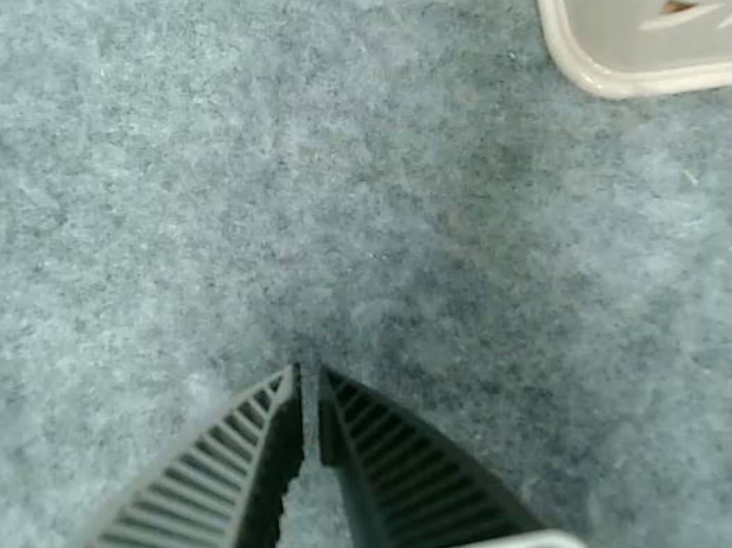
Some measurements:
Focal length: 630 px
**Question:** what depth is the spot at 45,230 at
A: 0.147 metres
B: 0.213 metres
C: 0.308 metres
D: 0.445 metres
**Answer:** A

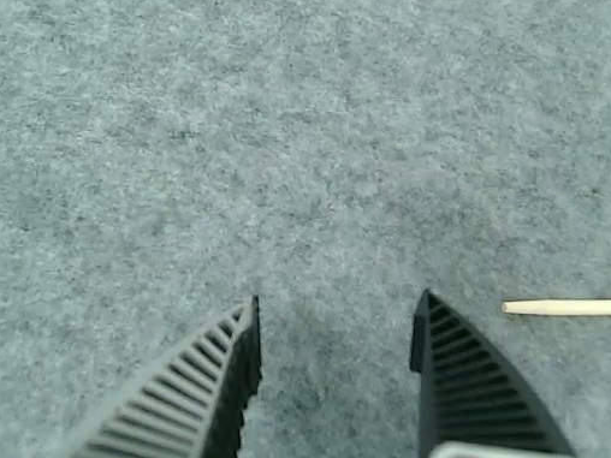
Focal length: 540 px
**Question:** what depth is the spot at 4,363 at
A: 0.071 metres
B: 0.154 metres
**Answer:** B

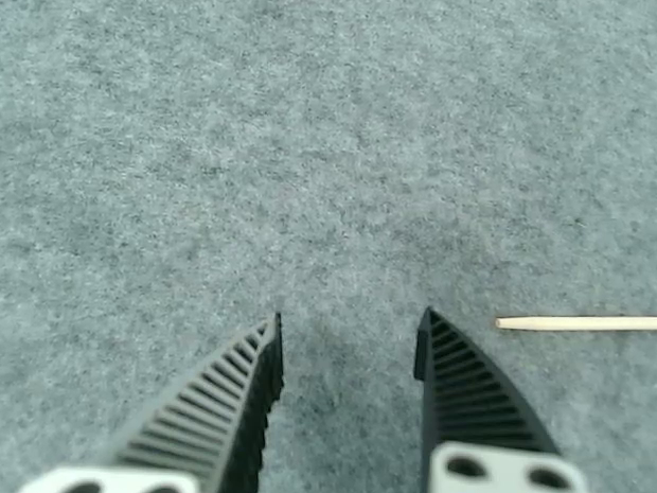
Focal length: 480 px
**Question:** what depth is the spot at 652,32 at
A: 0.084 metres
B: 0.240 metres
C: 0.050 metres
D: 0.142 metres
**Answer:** B

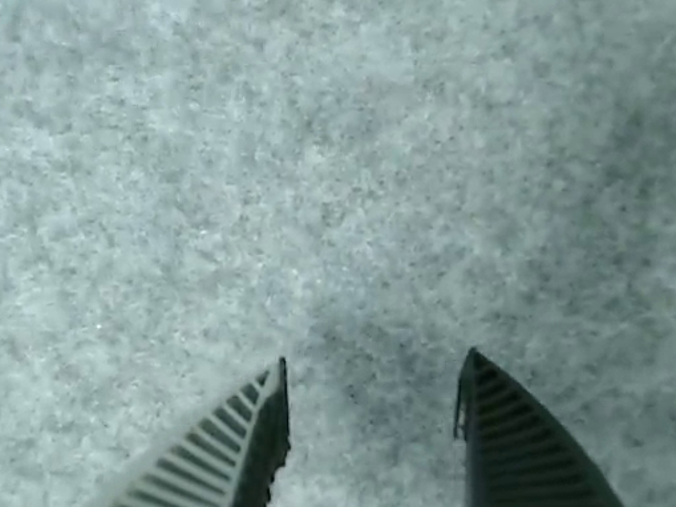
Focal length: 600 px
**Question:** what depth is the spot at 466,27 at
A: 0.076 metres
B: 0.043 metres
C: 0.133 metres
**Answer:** C

